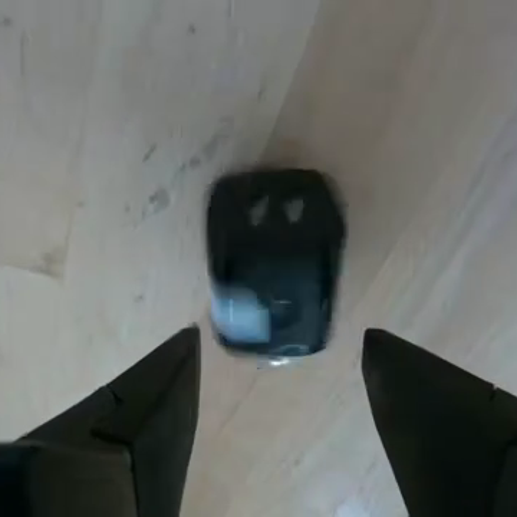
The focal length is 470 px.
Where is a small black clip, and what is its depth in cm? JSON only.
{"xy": [272, 266], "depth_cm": 10.8}
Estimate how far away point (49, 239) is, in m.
0.15
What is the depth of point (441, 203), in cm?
13.4
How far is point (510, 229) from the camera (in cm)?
13.9
